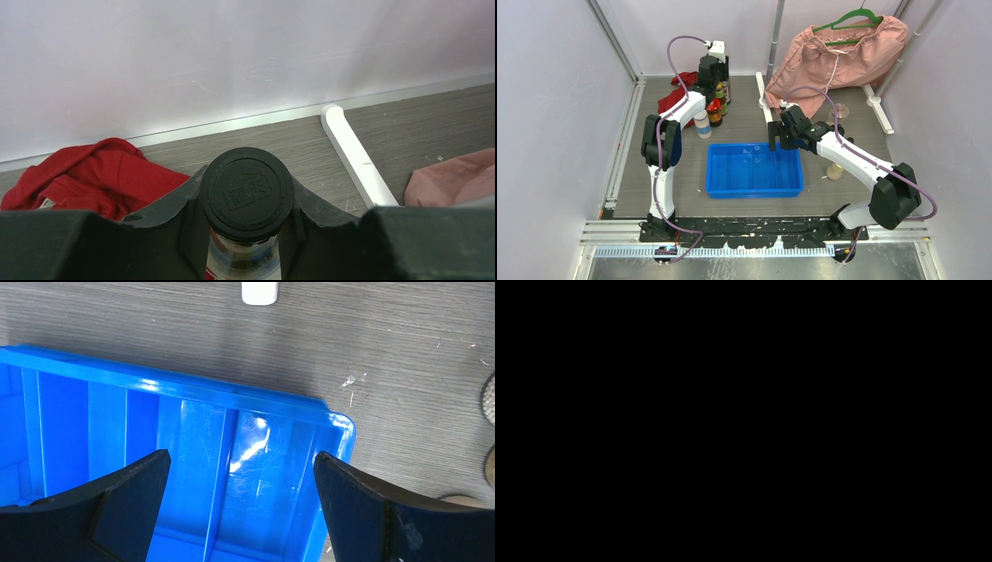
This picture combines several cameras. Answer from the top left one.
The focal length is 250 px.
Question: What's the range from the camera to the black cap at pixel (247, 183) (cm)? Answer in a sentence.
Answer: The camera is separated from the black cap at pixel (247, 183) by 9.5 centimeters.

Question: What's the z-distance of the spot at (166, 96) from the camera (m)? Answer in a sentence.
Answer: Seen from the camera, the spot at (166, 96) lies at a depth of 0.319 meters.

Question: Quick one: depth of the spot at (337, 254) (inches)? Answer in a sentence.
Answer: Measured from the camera, the spot at (337, 254) is 2.0 inches away.

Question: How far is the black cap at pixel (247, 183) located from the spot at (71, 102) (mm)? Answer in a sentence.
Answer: The spot at (71, 102) lies at a distance from the black cap at pixel (247, 183) of about 291 millimeters.

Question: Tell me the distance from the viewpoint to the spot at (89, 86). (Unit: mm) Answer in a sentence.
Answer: The spot at (89, 86) appears at a camera distance of 277 millimeters.

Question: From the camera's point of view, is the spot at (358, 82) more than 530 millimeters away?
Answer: no

